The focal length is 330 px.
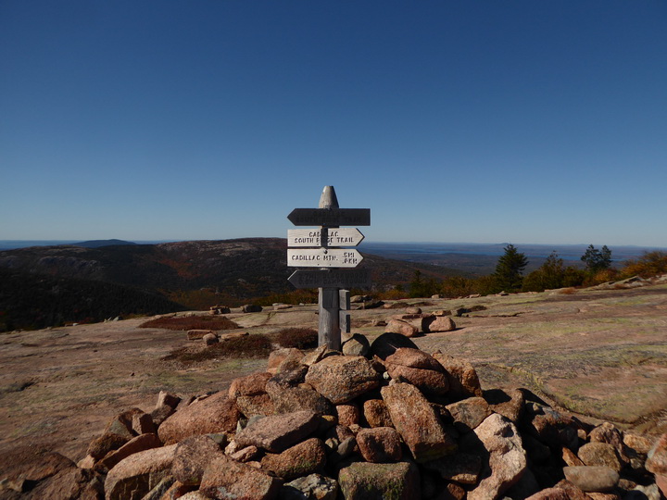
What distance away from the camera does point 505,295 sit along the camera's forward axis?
23.1 m

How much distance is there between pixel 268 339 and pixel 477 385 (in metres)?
9.33

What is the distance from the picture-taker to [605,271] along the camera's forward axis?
98.5ft

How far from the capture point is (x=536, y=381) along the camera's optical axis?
7305 millimetres

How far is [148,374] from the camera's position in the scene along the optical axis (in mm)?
9766

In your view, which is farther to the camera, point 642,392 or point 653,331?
point 653,331

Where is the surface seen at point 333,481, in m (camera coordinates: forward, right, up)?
(3.64, 0.01, -2.54)

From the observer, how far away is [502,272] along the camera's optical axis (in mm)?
42375

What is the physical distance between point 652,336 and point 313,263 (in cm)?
1044

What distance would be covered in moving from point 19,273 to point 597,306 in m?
60.3

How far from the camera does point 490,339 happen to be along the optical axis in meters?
11.1

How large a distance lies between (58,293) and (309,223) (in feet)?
153

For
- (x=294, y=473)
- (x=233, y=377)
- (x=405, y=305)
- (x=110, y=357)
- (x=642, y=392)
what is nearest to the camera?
(x=294, y=473)

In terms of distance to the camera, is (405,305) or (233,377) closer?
(233,377)

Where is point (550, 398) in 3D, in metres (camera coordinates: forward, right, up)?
(6.54, 4.28, -2.93)

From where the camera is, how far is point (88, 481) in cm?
436

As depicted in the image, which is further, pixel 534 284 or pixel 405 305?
pixel 534 284

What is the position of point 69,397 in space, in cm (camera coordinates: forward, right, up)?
(812, -648, -362)

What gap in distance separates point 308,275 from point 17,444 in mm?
5866

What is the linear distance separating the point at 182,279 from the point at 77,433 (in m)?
75.5

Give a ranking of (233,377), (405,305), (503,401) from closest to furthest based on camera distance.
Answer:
1. (503,401)
2. (233,377)
3. (405,305)

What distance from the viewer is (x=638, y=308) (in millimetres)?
13516

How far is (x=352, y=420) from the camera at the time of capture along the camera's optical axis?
14.9 ft
